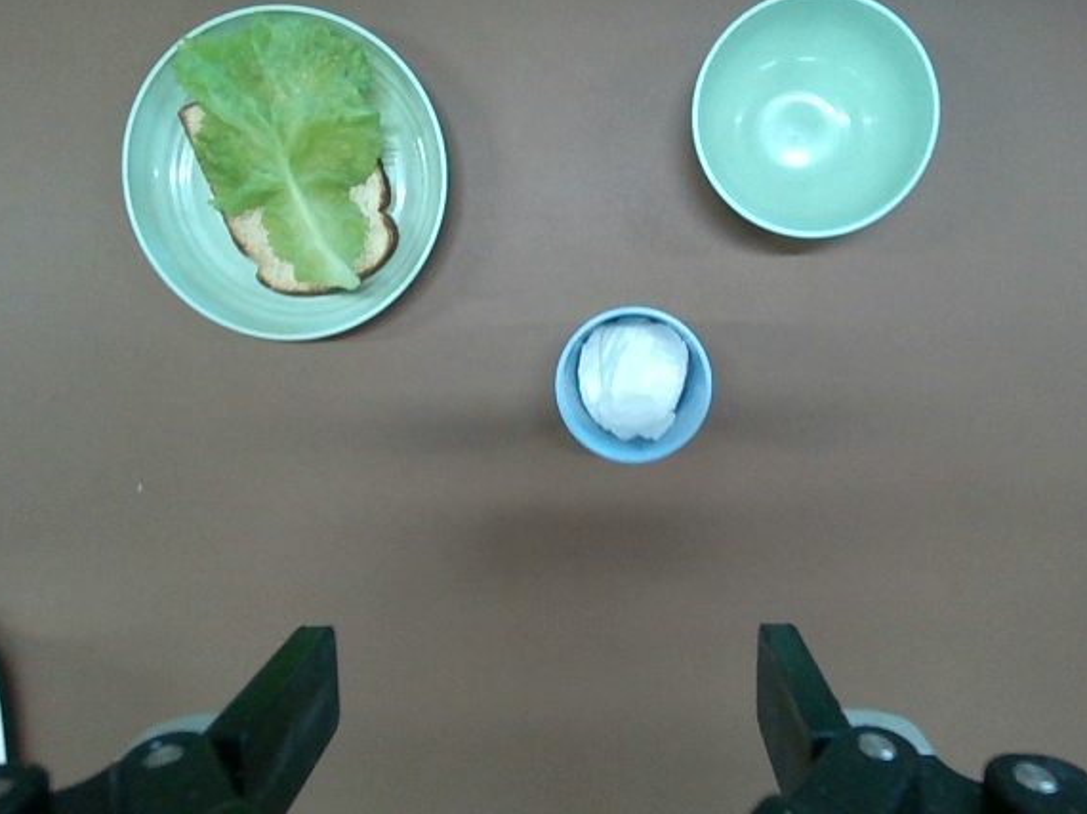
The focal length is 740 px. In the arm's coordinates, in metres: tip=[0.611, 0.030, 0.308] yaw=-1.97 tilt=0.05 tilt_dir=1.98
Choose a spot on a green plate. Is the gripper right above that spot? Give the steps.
Green plate: at (409, 100)
Going straight down, the gripper lands at: (592, 421)
Error right in the picture ≈ -0.111 m
Error up in the picture ≈ 0.190 m
Picture right, in the arm's axes = (cos(yaw), sin(yaw)) = (cos(-1.97), sin(-1.97)) = (-0.389, -0.921)
Picture up, in the arm's axes = (-sin(yaw), cos(yaw)) = (0.921, -0.389)
Move = error right × picture right + error up × picture up = -0.111 × (-0.389, -0.921) + 0.190 × (0.921, -0.389) = (0.218, 0.028) m
New position = tip + move = (0.611, 0.030) + (0.218, 0.028) = (0.829, 0.058) m
Length of the move = √(0.218² + 0.028²) = 0.220 m
Lined up (within 0.02 m)? 0.220 ≥ 0.02, so no
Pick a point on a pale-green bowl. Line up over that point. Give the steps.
Pale-green bowl: at (815, 113)
Going straight down, the gripper lands at: (592, 421)
Error right in the picture ≈ 0.136 m
Error up in the picture ≈ 0.175 m
Picture right, in the arm's axes = (cos(yaw), sin(yaw)) = (cos(-1.97), sin(-1.97)) = (-0.389, -0.921)
Picture up, in the arm's axes = (-sin(yaw), cos(yaw)) = (0.921, -0.389)
Move = error right × picture right + error up × picture up = 0.136 × (-0.389, -0.921) + 0.175 × (0.921, -0.389) = (0.108, -0.193) m
New position = tip + move = (0.611, 0.030) + (0.108, -0.193) = (0.719, -0.163) m
Length of the move = √(0.108² + (-0.193)²) = 0.221 m
Lined up to begin with (within 0.02 m)? 0.221 ≥ 0.02, so no
